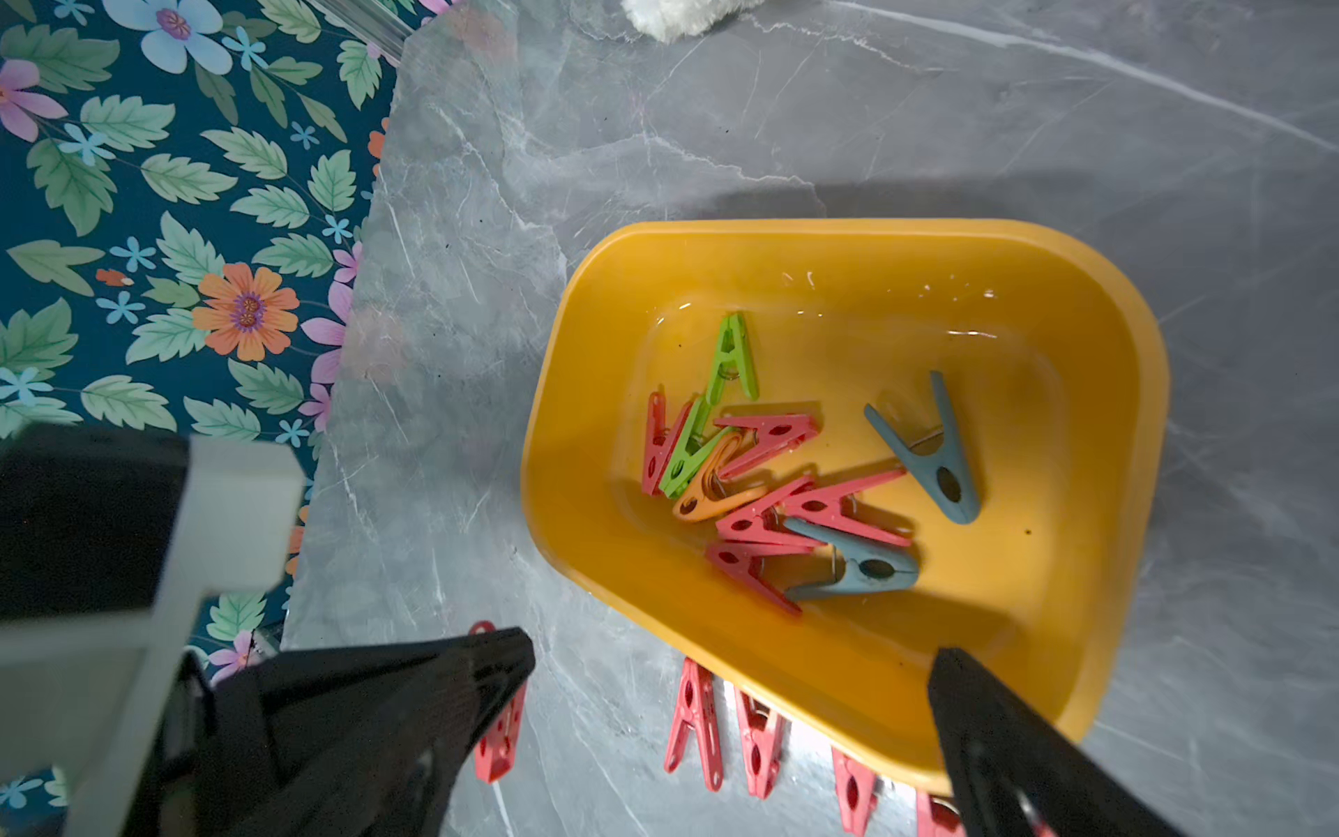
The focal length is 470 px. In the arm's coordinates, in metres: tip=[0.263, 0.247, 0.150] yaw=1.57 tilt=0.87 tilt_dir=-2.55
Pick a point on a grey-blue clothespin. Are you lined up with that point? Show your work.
Grey-blue clothespin: pixel (941, 472)
Where the gripper would land if lowered vertically: (853, 598)
Gap right in the picture: about 0.037 m
Gap up in the picture: about 0.048 m
Picture right, in the arm's axes = (cos(yaw), sin(yaw)) = (cos(1.57), sin(1.57)) = (0.001, 1.000)
Picture up, in the arm's axes = (-sin(yaw), cos(yaw)) = (-1.000, 0.001)
Move = gap right * picture right + gap up * picture up = 0.037 * (0.001, 1.000) + 0.048 * (-1.000, 0.001) = (-0.048, 0.037) m
Goal = tip + move = (0.263, 0.247) + (-0.048, 0.037) = (0.215, 0.284) m
Distance to move = sqrt((-0.048)^2 + 0.037^2) = 0.061 m
Lined up (within 0.02 m)? 0.061 >= 0.02, so no
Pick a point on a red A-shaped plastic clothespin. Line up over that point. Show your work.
Red A-shaped plastic clothespin: pixel (499, 754)
Where the gripper would land if lowered vertically: (853, 598)
Gap right in the picture: about -0.102 m
Gap up in the picture: about -0.047 m
Picture right, in the arm's axes = (cos(yaw), sin(yaw)) = (cos(1.57), sin(1.57)) = (0.001, 1.000)
Picture up, in the arm's axes = (-sin(yaw), cos(yaw)) = (-1.000, 0.001)
Move = gap right * picture right + gap up * picture up = -0.102 * (0.001, 1.000) + (-0.047) * (-1.000, 0.001) = (0.047, -0.102) m
Goal = tip + move = (0.263, 0.247) + (0.047, -0.102) = (0.310, 0.145) m
Distance to move = sqrt(0.047^2 + (-0.102)^2) = 0.112 m
Lined up already (within 0.02 m)? 0.112 >= 0.02, so no
